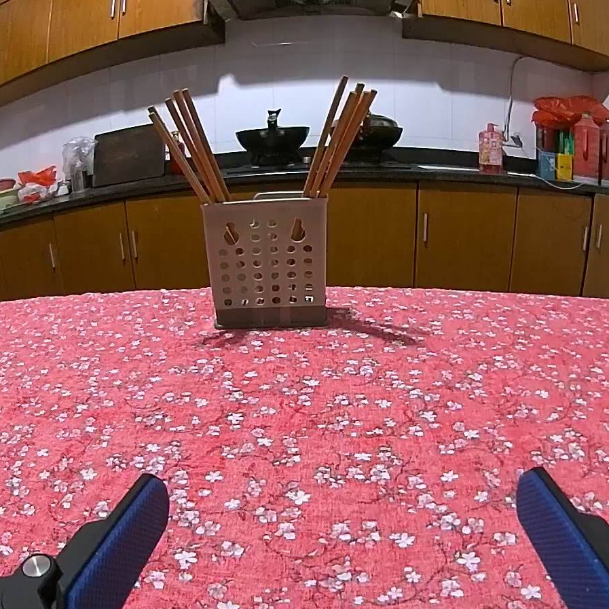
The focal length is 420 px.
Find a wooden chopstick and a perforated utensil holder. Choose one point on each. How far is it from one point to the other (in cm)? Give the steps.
Wooden chopstick: pixel (316, 162), depth ~ 38.3 cm
Perforated utensil holder: pixel (263, 245), depth ~ 42.3 cm
Difference across the image ~ 9.4 cm
Depth difference = 42.3 - 38.3 = 4.0 cm
Straight-line distance = sqrt(difference across the image**2 + depth difference**2) = sqrt(9.4**2 + 4.0**2) = 10.2 cm
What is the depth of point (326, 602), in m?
0.175
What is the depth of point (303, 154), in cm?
181.8
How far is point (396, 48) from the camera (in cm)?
167.0
